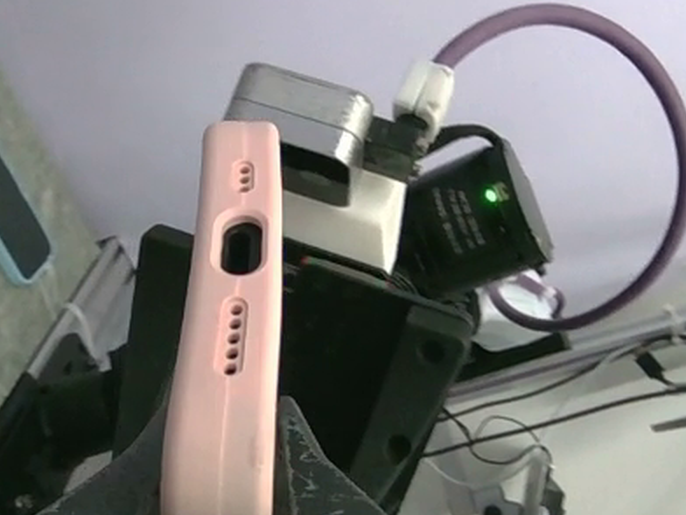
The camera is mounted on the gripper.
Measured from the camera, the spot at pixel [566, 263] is 898 mm away.
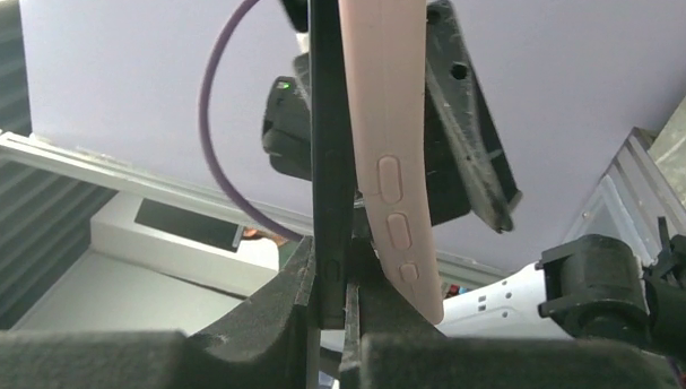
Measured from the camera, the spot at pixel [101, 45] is 696 mm away.
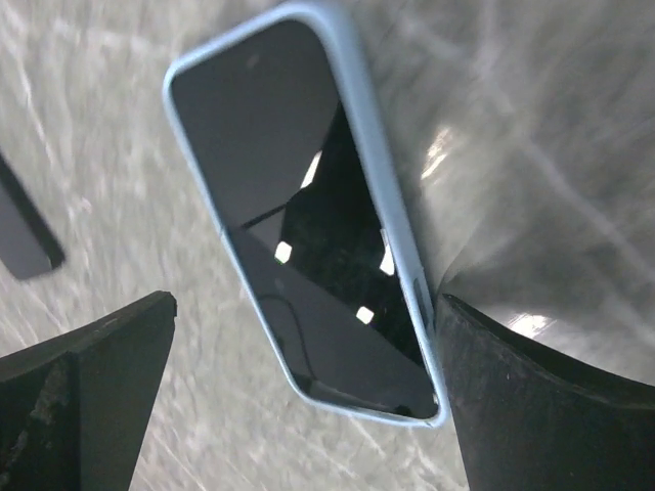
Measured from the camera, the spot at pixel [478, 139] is 122 mm away.
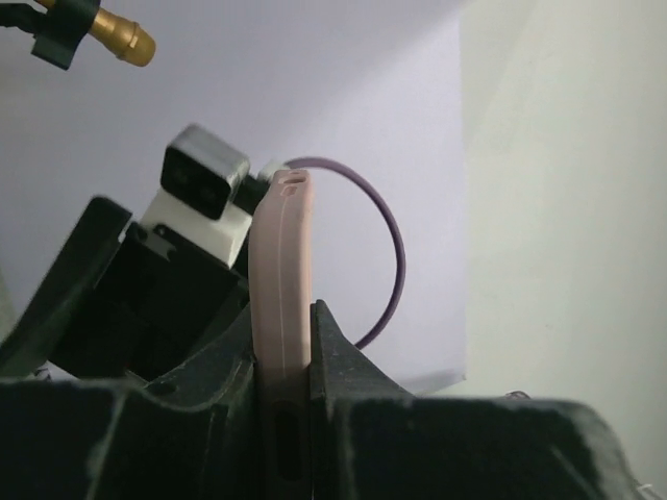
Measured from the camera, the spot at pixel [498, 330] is 1139 mm away.
